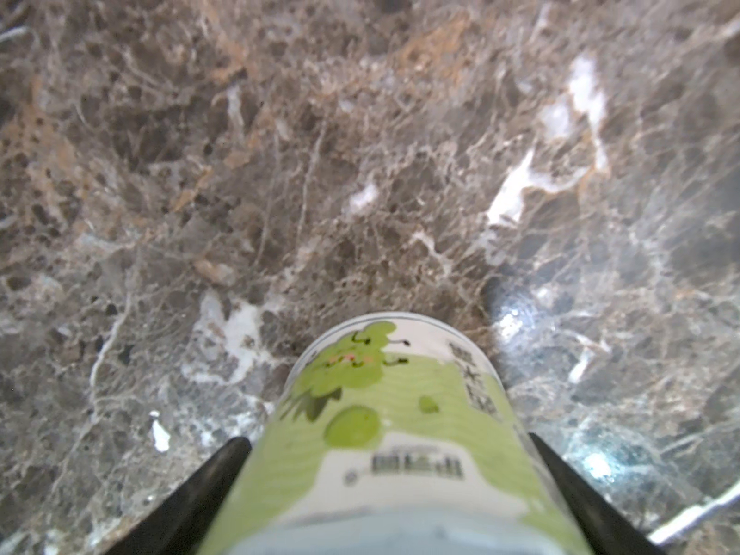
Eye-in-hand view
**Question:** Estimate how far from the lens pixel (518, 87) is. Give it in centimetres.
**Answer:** 7.9 centimetres.

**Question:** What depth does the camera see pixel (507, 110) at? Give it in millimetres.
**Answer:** 80 millimetres.

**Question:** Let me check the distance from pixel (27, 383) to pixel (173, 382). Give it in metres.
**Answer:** 0.050 metres.

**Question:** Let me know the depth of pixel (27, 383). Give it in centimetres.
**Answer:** 10.9 centimetres.

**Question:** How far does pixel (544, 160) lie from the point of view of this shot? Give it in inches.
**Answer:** 3.2 inches.

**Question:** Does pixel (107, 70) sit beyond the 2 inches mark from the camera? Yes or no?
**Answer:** Yes.

